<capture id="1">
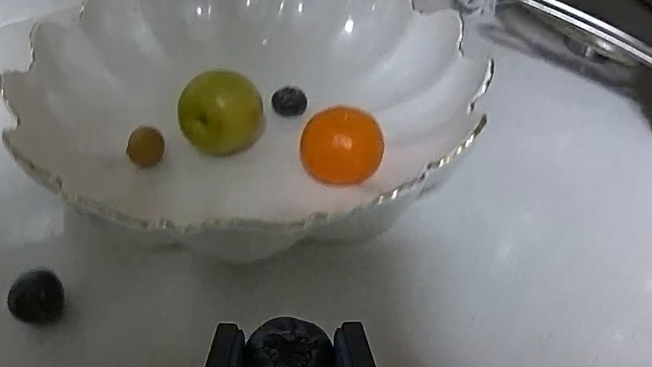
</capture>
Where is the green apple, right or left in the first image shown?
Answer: left
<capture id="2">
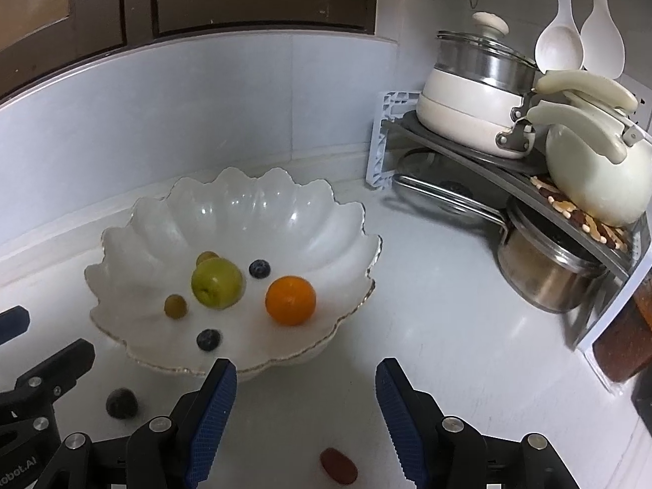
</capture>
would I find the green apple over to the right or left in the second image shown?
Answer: left
